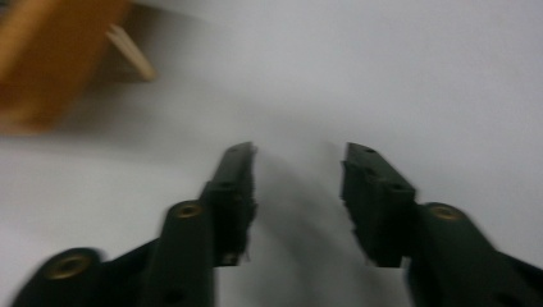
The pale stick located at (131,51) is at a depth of 5.3 in.
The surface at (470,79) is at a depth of 5.6 in.
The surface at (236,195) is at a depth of 2.8 in.
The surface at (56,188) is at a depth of 4.6 in.
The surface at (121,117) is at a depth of 5.2 in.
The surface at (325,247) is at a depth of 4.3 in.
